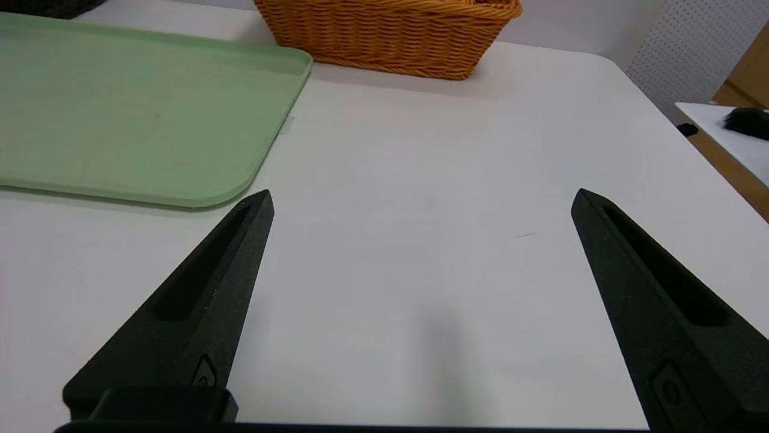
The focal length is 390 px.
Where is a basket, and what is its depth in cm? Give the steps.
Location: (425, 38)
Edge pixels: (276, 39), (494, 39)
Size in pixels = 494 − 276 = 218 px
Real size ≈ 24.3 cm
Distance = focal length × real size / size in pixels = 390 × 24.3 / 218 = 43.5 cm
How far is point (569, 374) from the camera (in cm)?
19.2
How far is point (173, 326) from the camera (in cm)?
7.5
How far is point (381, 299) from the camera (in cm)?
21.5
